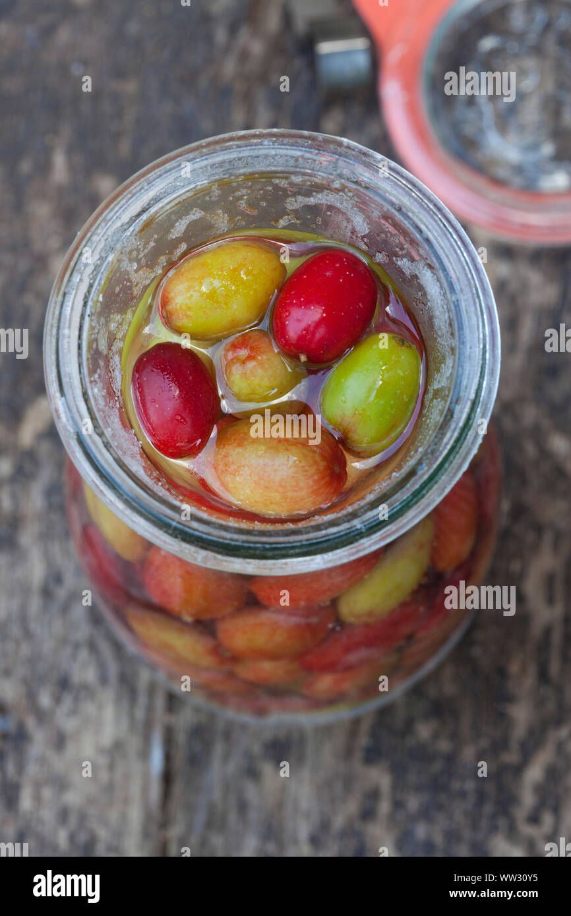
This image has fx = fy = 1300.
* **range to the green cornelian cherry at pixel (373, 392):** 21.3 cm
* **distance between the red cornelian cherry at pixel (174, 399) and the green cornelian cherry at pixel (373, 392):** 3.3 cm
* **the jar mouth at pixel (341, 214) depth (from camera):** 22.8 cm
